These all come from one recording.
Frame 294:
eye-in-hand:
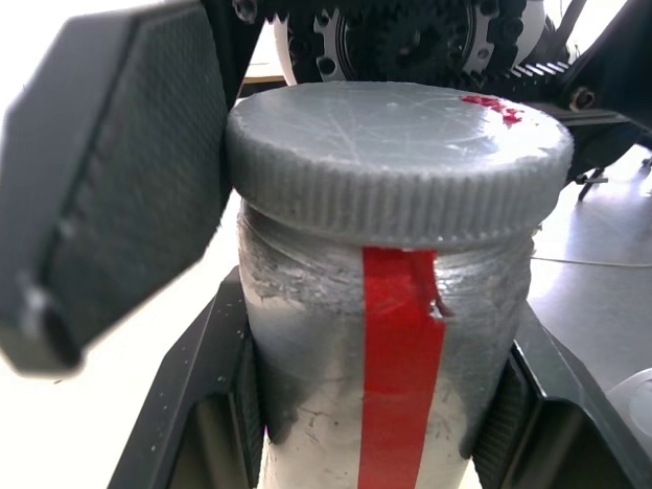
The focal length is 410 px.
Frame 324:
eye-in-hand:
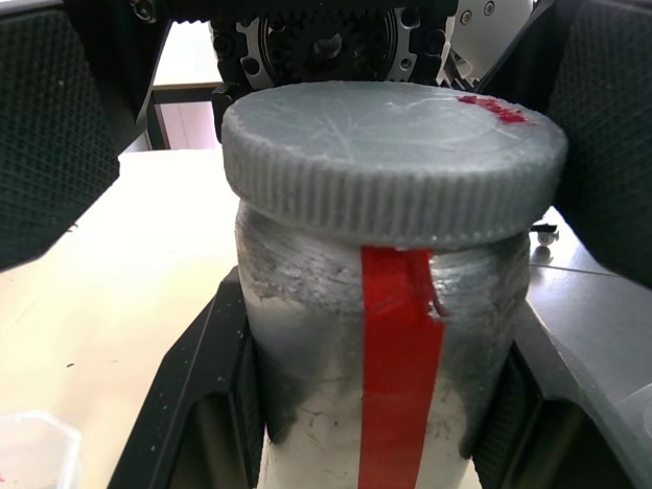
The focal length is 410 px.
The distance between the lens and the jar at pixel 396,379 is 0.06 metres.
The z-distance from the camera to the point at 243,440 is 0.06 metres.
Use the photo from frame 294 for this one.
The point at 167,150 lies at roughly 0.05 metres from the camera.
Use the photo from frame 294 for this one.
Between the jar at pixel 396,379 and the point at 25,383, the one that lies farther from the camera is the point at 25,383.
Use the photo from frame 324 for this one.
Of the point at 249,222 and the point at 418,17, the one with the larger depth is the point at 418,17.
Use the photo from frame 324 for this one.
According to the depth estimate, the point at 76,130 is 0.06 metres from the camera.
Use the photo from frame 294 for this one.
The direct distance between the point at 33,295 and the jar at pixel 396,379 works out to 0.04 metres.
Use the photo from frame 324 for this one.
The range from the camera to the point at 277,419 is 0.07 metres.
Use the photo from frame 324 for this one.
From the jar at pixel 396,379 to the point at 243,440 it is 0.03 metres.
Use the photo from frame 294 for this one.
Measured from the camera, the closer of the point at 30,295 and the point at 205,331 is the point at 30,295.
